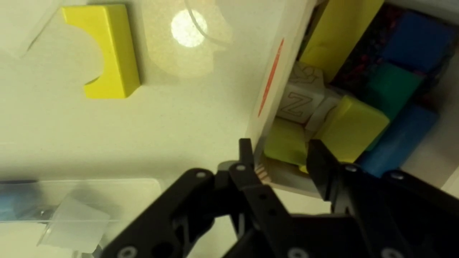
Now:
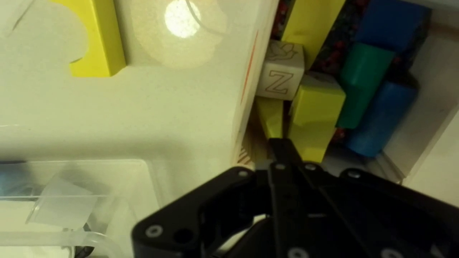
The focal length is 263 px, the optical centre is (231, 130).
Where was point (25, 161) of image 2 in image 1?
[36, 180]
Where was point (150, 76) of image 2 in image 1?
[164, 95]
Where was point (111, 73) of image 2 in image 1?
[126, 95]
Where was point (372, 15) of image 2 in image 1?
[398, 31]
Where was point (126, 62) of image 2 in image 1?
[140, 81]
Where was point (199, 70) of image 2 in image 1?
[214, 89]
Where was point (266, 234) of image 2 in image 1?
on the gripper
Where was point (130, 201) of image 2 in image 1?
hidden
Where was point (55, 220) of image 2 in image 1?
[67, 243]
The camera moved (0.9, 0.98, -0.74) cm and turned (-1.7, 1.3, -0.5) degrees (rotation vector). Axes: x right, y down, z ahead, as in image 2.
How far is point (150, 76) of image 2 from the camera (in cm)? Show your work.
Same point in image 1: (164, 95)
Lens distortion: small
Corrected for the turn = (164, 95) rotated by (1.7, -1.3, 0.5) degrees = (158, 86)
Disparity in y = 86 - 76 = 10 px
Pixels from centre = 86 - 130 = -44 px
Depth = (focal length · move down - pixels from centre · move ahead) / disparity = (263 · 0.98 - (-44) · (-0.74)) / 10 = (257.74 - 32.56) / 10 = 225.18 / 10 = 22.5 cm
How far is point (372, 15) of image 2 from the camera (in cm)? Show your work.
Same point in image 1: (398, 31)
Lens distortion: small
Corrected for the turn = (398, 31) rotated by (1.7, -1.3, 0.5) degrees = (392, 25)
Disparity in x = 392 - 372 = 20 px
Pixels from centre = 392 - 231 = 161 px
Depth = (focal length · move right - pixels from centre · move ahead) / disparity = (263 · 0.9 - 161 · (-0.74)) / 20 = (236.7 - (-119.14)) / 20 = 355.84 / 20 = 17.8 cm
